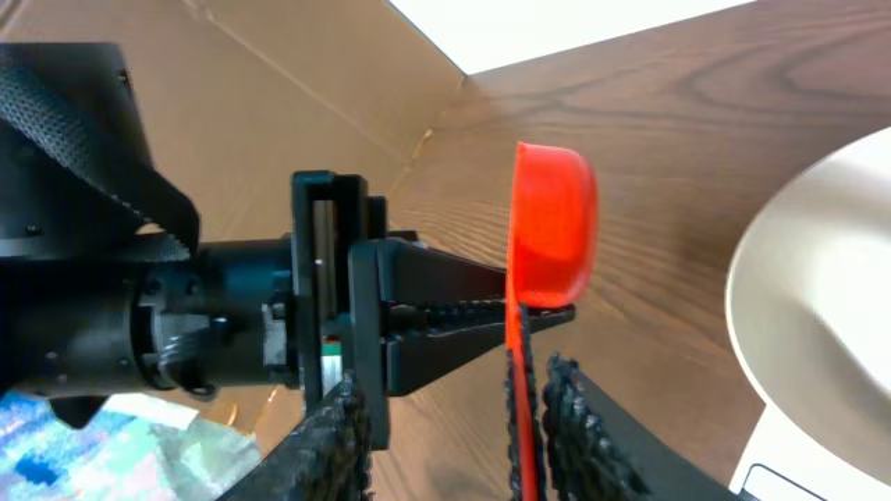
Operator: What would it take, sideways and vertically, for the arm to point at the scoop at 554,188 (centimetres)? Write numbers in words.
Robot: Right four centimetres / up two centimetres.
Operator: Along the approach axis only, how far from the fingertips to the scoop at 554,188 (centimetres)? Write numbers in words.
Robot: Eight centimetres.
